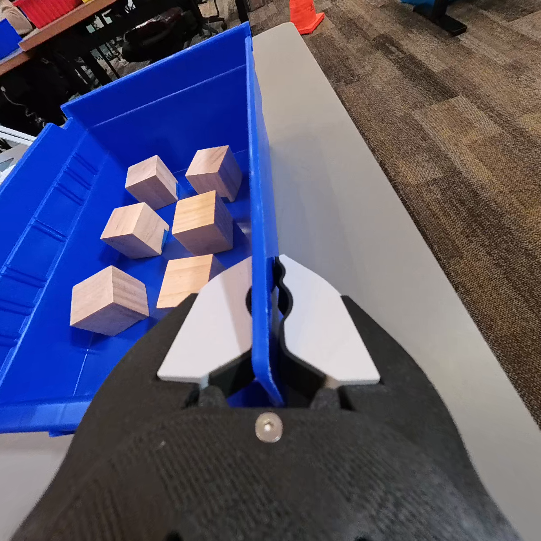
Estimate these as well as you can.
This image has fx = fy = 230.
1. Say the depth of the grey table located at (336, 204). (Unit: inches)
8.2
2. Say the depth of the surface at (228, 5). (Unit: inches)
124.6
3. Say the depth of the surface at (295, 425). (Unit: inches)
2.0
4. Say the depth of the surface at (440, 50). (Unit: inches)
55.3
